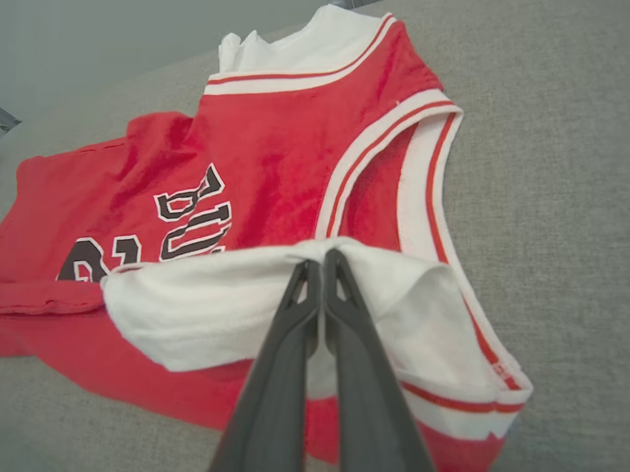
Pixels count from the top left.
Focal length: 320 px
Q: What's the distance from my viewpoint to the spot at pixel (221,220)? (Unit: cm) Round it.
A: 19 centimeters.
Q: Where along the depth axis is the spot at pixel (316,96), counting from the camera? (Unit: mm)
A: 215 millimeters.
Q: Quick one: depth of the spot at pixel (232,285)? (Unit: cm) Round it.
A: 11 centimeters.
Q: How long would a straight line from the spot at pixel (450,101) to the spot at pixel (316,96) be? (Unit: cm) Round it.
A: 8 centimeters.
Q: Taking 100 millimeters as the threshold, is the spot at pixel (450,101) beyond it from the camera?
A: Yes.
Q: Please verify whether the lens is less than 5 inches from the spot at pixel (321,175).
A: No.
